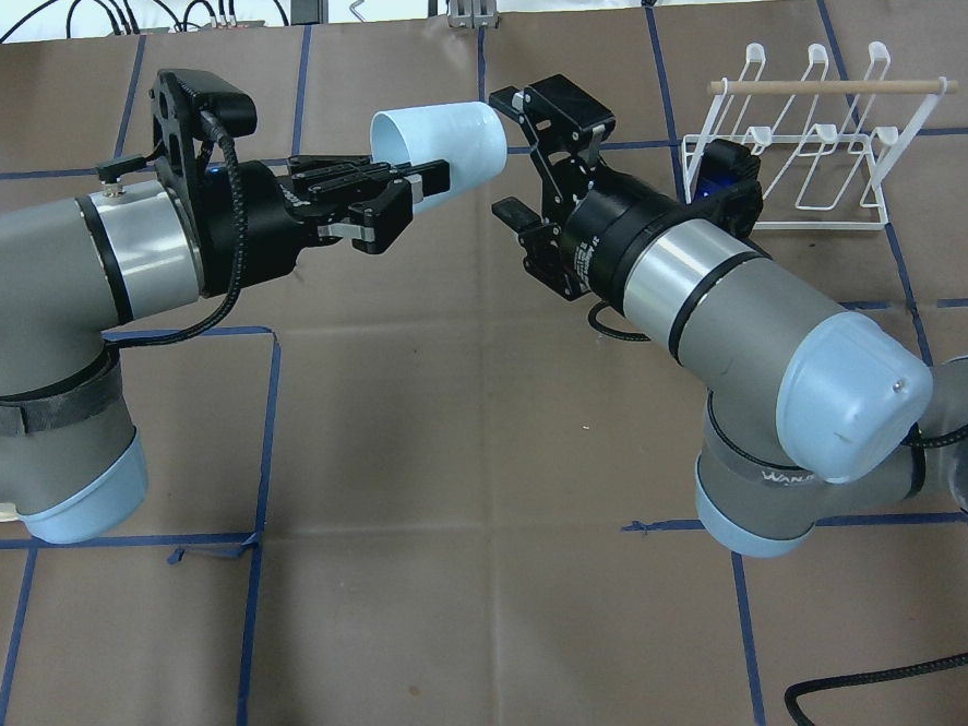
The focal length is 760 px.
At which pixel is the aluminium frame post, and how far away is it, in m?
(471, 3), 1.032 m
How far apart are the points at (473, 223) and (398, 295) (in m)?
0.132
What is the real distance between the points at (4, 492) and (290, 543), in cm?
38.5
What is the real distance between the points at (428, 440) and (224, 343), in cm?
27.3
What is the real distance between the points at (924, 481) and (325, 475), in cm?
56.6
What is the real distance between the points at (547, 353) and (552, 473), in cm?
13.6
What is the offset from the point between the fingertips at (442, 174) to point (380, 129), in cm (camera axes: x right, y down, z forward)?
-4.8, -4.0, 3.1
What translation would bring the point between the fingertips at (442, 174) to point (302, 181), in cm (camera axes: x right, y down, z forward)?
-8.8, 1.5, -5.0
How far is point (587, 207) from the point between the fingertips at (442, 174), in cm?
12.7
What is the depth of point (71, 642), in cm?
76.7
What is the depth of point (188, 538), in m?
0.799
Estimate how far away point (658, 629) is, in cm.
74.2
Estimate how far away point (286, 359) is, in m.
0.875
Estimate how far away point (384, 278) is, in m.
0.917
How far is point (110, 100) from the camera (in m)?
1.045
